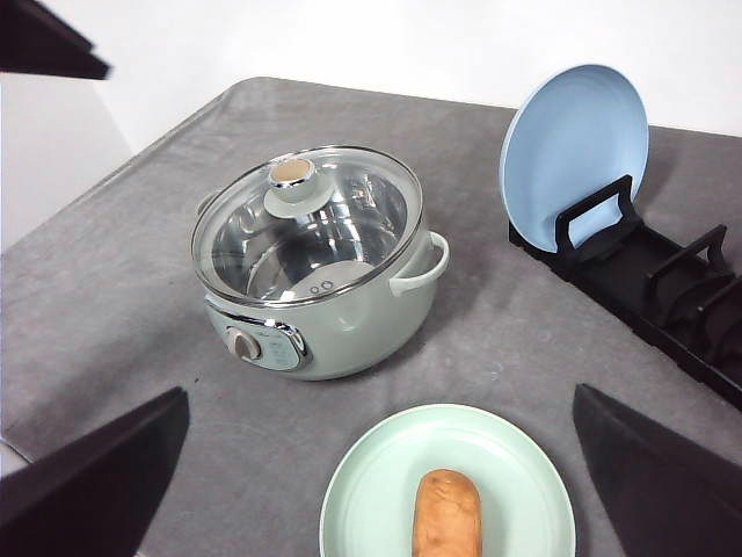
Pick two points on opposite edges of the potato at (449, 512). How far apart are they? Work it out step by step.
Actual span ≈ 5.0 cm
Edges: (415, 512), (480, 512)
Apparent span = 480 - 415 = 65 px
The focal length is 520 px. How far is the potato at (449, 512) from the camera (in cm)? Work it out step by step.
Depth = focal length * actual span / apparent span = 520 * 5.0 / 65 = 40.0 cm
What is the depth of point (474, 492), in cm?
41.4
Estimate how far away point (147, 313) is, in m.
0.674
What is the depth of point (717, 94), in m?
0.693
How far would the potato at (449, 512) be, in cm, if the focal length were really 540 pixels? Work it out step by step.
Depth = focal length * actual span / apparent span = 540 * 5.0 / 65 = 41.5 cm
